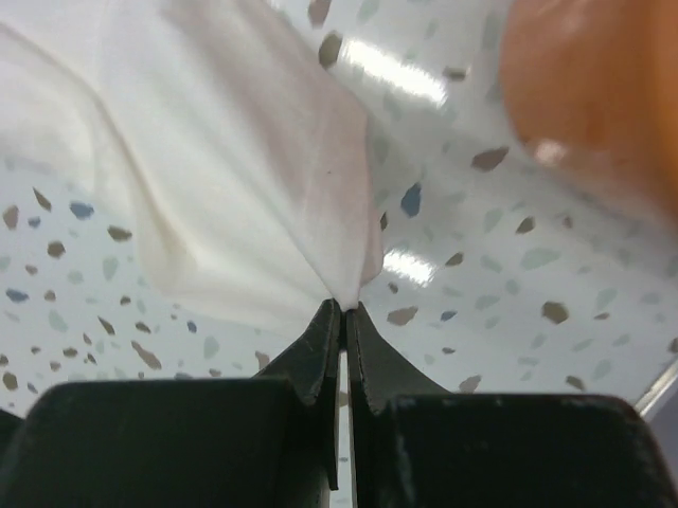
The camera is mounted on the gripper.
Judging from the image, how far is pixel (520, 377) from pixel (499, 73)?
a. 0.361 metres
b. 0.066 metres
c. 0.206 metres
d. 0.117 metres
c. 0.206 metres
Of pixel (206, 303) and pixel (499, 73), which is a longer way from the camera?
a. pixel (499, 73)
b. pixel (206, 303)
b. pixel (206, 303)
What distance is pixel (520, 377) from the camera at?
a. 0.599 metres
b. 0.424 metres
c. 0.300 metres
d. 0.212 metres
c. 0.300 metres
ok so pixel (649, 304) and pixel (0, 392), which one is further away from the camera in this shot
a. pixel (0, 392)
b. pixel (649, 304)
a. pixel (0, 392)
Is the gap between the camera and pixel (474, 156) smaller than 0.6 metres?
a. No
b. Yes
b. Yes
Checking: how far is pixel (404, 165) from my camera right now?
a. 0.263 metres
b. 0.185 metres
a. 0.263 metres
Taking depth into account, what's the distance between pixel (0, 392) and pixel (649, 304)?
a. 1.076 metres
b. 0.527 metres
b. 0.527 metres
